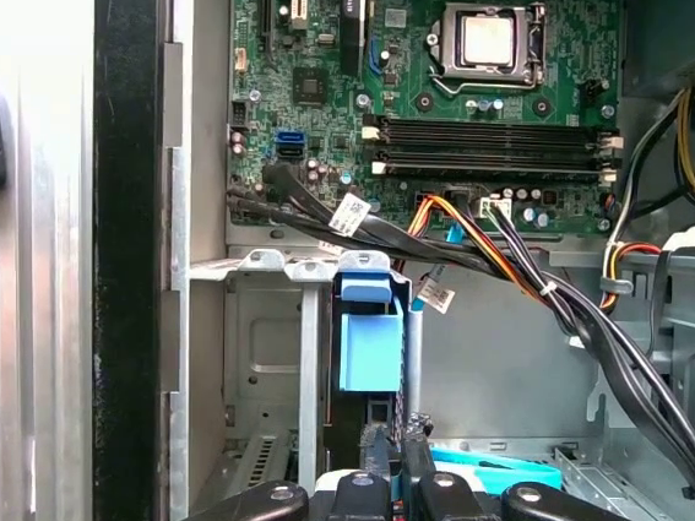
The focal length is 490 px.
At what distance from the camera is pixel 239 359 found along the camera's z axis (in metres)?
0.316

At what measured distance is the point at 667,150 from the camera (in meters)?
0.307

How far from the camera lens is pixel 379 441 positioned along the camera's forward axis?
163mm

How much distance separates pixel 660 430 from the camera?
0.201 meters

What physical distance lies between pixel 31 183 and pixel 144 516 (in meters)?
0.251

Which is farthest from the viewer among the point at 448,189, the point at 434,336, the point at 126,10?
the point at 434,336

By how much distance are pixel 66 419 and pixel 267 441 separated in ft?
0.449

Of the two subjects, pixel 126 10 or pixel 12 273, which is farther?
pixel 12 273

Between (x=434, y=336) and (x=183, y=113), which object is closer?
(x=183, y=113)

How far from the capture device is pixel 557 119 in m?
0.301

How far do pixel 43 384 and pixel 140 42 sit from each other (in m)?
0.268

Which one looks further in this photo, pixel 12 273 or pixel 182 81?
pixel 12 273

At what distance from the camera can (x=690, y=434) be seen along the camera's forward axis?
0.204m

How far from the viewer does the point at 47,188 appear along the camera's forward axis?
1.026 feet

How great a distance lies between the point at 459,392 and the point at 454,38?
0.229 m

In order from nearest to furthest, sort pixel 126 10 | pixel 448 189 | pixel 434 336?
pixel 126 10
pixel 448 189
pixel 434 336

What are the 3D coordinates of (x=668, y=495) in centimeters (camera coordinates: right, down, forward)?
(17.3, 12.7, 25.3)

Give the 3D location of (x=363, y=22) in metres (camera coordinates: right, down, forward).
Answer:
(0.008, -0.114, 0.229)

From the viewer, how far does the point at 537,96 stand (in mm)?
300

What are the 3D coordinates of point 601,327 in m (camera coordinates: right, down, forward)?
(0.126, 0.033, 0.235)

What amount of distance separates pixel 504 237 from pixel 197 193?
0.162 metres

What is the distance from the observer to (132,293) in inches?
5.68

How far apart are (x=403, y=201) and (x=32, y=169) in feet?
0.777
